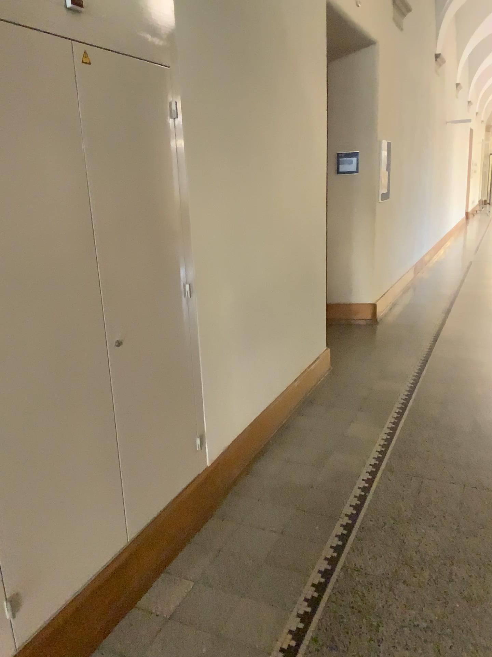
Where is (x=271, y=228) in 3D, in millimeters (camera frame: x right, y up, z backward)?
(154, 533, -3129)

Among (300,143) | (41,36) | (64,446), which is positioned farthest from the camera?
(300,143)

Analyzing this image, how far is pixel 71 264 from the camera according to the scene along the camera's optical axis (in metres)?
1.67

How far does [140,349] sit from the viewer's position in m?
2.03

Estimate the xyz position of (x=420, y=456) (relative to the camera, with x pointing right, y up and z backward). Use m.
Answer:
(0.97, -0.75, -3.00)

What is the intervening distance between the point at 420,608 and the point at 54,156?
1.95 meters

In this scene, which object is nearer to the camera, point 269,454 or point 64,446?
point 64,446

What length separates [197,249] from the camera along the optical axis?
7.84 feet

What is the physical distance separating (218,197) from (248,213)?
0.34m

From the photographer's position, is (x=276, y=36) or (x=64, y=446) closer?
(x=64, y=446)

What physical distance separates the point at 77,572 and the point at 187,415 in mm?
786

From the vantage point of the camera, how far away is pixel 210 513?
2551 millimetres

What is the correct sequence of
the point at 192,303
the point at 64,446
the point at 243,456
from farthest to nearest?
the point at 243,456 → the point at 192,303 → the point at 64,446

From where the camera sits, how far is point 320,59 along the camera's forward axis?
3.38 m

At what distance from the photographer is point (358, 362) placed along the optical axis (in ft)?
14.9

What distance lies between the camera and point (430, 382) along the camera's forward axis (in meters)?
4.06

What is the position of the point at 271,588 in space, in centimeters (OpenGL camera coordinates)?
(10, -102, -208)

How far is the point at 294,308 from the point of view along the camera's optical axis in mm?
3516

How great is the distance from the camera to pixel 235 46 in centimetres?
255

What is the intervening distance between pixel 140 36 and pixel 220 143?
27.1 inches

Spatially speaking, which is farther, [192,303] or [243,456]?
[243,456]

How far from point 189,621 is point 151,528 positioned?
14.7 inches

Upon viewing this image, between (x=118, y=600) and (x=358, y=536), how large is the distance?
40.9 inches
